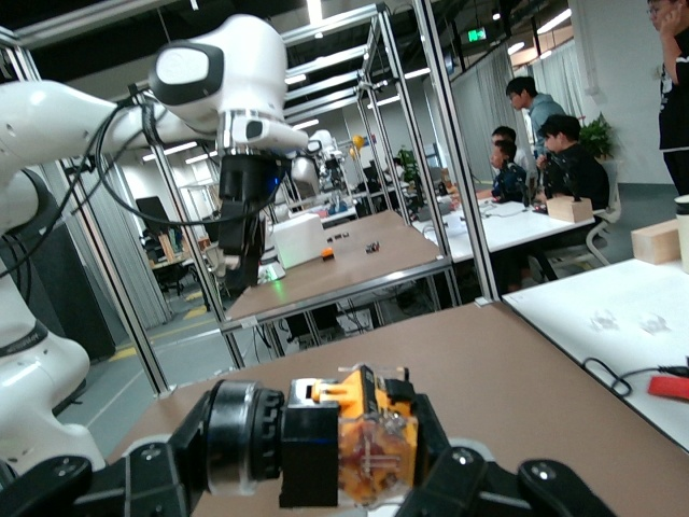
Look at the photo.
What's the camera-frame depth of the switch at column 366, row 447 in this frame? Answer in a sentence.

The switch at column 366, row 447 is at a depth of 12.4cm.

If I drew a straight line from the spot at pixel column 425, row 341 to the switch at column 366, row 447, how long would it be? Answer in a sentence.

In the real scene, the spot at pixel column 425, row 341 and the switch at column 366, row 447 are separated by 113.3cm, point to point.

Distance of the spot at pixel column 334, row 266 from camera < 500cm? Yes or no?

Yes.

